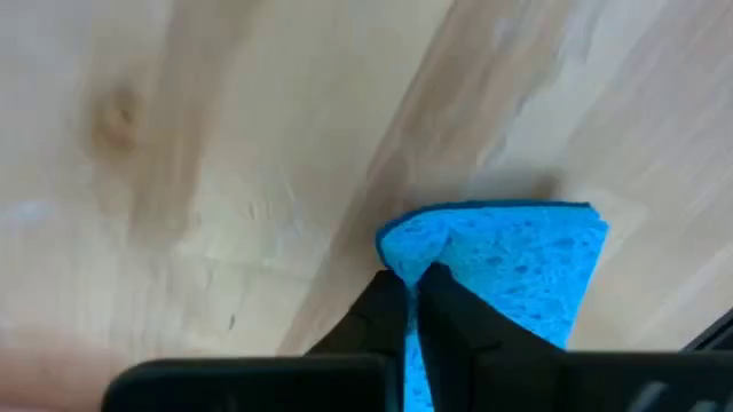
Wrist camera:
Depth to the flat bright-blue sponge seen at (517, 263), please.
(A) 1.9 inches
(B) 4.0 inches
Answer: B
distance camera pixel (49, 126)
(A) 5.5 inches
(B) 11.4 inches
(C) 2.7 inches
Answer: C
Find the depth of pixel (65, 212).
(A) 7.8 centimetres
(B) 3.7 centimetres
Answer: A
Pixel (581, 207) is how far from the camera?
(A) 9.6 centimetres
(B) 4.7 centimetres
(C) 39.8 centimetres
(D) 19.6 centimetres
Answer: A
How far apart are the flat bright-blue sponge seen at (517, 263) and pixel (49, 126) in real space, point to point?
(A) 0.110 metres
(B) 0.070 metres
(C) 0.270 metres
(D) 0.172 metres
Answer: A
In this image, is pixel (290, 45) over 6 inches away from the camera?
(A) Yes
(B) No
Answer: B
